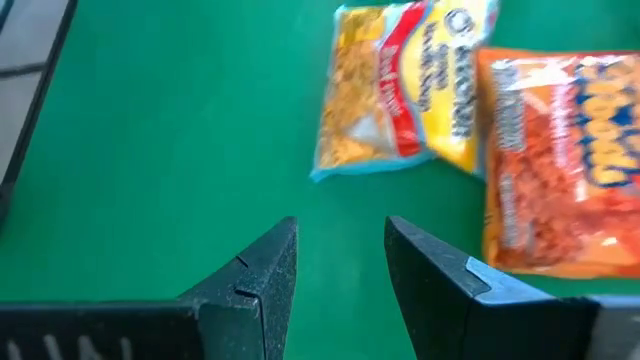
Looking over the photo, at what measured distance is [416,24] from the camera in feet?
0.731

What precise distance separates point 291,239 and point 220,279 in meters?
0.026

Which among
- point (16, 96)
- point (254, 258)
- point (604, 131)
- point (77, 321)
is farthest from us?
point (16, 96)

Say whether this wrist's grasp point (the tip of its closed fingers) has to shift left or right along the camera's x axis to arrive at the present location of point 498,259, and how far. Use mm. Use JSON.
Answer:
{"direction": "right", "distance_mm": 86}

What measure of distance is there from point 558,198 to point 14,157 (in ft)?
1.442

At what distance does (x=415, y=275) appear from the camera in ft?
0.276

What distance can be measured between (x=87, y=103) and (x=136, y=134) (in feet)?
0.248

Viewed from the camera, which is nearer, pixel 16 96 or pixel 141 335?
pixel 141 335

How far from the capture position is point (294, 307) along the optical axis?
0.213m

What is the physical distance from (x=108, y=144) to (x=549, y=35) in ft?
1.233

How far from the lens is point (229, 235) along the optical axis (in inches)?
9.43

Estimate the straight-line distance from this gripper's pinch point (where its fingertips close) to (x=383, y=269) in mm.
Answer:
113

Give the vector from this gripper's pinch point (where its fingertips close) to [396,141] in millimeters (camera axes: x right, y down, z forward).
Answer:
(38, -43, 98)

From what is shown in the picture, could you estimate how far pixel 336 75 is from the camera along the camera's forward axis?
0.232m

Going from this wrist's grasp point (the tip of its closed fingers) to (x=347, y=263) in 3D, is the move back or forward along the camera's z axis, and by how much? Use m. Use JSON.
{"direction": "forward", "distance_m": 0.107}

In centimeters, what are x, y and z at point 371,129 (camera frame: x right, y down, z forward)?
(3.4, -3.3, 21.3)

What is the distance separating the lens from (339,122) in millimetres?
223

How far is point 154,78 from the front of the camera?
31.0 cm

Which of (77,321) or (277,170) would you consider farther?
(277,170)

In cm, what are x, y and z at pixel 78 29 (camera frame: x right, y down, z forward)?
(-26.7, -16.7, 35.8)

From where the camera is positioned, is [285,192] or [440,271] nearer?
[440,271]

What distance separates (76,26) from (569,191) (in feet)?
1.573

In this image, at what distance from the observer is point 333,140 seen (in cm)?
22.4

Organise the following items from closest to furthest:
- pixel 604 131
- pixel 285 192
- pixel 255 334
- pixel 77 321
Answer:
pixel 77 321
pixel 255 334
pixel 604 131
pixel 285 192

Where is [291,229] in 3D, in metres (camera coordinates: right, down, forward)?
(-0.008, 0.014, 0.093)

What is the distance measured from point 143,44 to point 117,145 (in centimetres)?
11.4

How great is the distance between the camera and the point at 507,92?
0.187 metres
